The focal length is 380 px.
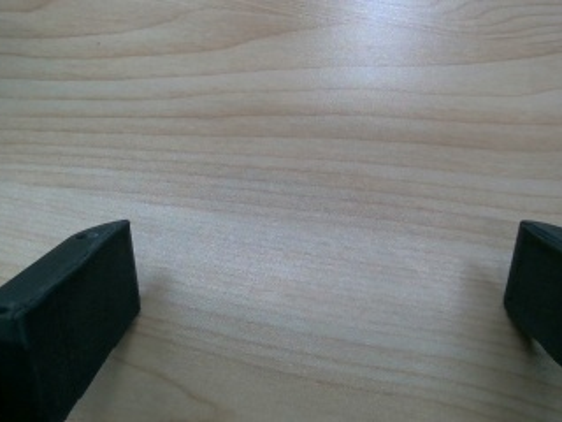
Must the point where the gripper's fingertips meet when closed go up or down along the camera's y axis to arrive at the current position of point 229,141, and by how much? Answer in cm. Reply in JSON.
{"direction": "up", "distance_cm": 3.0}

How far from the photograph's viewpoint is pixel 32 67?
14.9 centimetres

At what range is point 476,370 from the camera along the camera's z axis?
9.4 cm

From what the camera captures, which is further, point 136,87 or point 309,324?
point 136,87

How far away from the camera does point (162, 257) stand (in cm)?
10.8

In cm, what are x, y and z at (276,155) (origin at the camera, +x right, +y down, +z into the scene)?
(-0.1, -1.8, 12.4)

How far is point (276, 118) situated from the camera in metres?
0.131

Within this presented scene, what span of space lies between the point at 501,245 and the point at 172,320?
0.300ft

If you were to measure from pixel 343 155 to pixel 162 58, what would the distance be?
0.080 metres

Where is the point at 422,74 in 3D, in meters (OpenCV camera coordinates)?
(0.051, -0.049, 0.136)

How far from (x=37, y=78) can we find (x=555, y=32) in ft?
0.649

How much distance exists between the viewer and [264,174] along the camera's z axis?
121mm

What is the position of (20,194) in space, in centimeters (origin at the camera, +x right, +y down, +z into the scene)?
(-8.4, -0.5, 12.4)

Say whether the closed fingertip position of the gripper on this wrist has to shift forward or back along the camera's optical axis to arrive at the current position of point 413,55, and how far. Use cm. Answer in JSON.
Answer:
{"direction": "forward", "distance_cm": 2.8}

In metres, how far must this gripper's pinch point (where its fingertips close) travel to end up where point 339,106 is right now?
0.048

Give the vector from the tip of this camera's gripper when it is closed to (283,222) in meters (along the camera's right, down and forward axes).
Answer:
(-0.010, -0.003, 0.002)

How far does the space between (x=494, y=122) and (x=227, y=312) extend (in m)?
0.105

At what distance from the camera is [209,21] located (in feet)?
0.507

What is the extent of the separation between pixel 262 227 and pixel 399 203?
4.2 cm

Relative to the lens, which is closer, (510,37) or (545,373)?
(545,373)

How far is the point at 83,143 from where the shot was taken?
0.131m

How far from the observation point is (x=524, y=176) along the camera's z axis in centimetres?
11.6

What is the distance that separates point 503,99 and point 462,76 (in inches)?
0.63

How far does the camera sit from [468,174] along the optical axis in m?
0.118

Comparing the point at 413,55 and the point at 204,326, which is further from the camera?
the point at 413,55
